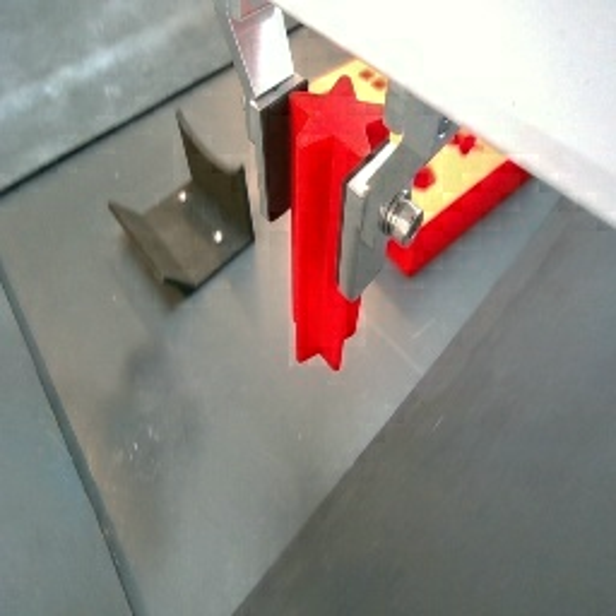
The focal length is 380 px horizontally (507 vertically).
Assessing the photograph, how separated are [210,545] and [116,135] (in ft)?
1.522

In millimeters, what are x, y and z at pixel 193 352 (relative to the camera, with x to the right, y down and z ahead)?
(-100, 31, 350)

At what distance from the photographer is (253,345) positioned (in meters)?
0.350

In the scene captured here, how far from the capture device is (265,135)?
13.2 centimetres

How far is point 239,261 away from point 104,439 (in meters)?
0.180

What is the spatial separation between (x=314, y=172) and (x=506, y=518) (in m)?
0.144

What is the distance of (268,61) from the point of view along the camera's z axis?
12.6 centimetres

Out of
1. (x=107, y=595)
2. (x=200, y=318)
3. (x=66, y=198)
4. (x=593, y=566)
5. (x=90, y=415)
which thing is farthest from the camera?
(x=66, y=198)

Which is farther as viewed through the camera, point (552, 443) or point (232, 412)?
point (232, 412)

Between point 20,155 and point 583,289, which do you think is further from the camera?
point 20,155

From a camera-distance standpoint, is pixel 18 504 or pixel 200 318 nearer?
pixel 18 504

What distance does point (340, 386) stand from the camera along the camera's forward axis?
323mm

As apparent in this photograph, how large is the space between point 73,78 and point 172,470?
0.463 m

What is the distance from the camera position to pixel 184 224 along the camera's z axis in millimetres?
427

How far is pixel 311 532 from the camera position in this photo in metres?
0.252

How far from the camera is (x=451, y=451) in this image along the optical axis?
0.223 meters

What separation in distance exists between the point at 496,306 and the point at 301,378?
0.577 feet

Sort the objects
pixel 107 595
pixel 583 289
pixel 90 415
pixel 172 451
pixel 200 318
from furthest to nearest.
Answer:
pixel 200 318 → pixel 90 415 → pixel 172 451 → pixel 583 289 → pixel 107 595

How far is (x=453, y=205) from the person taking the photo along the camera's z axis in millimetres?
361

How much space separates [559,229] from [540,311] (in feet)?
0.420

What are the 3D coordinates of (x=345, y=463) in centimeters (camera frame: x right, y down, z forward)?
(3.4, 9.1, 29.2)

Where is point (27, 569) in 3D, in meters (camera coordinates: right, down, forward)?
(-0.166, 0.119, 0.226)

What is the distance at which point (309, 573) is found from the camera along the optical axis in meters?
0.223
